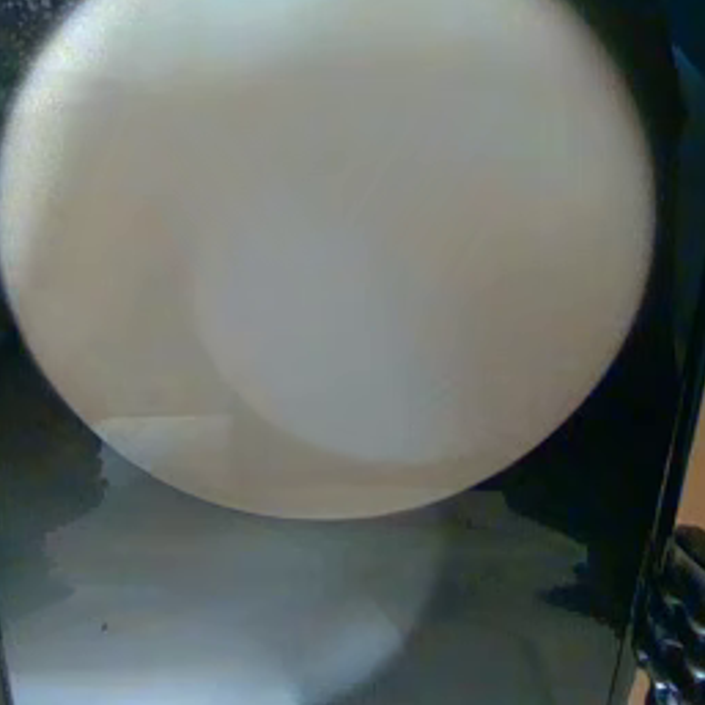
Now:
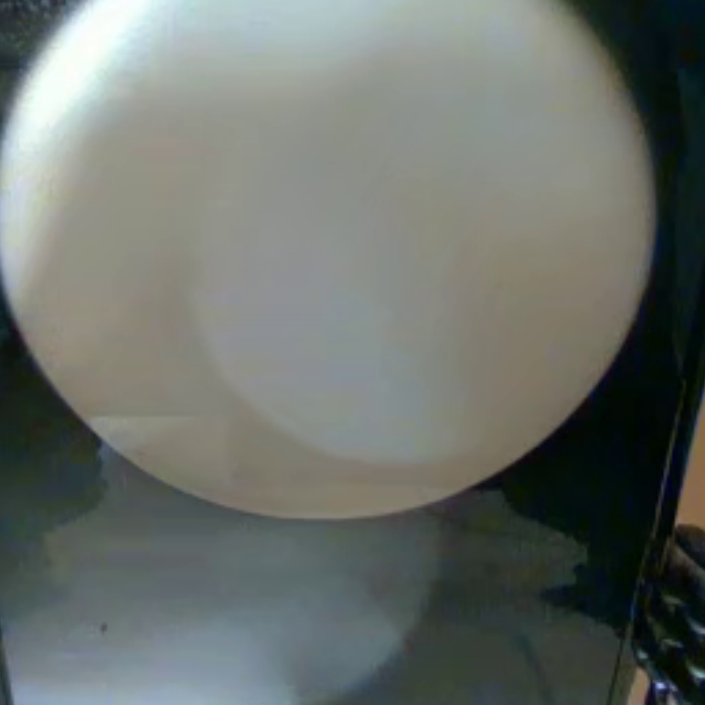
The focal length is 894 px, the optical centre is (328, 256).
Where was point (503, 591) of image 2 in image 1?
moved
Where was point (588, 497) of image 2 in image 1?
on the gripper
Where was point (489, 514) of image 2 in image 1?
moved
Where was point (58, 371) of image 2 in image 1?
moved
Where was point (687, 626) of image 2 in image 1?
on the gripper
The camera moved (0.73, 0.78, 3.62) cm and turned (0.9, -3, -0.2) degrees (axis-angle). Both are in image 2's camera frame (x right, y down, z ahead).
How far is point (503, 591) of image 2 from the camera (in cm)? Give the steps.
In image 1: it moved, so can't triangulate
Depth by eye ≈ 9.3 cm
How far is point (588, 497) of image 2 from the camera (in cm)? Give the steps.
In image 1: it moves with the camera, so can't triangulate
Depth by eye ≈ 8.9 cm
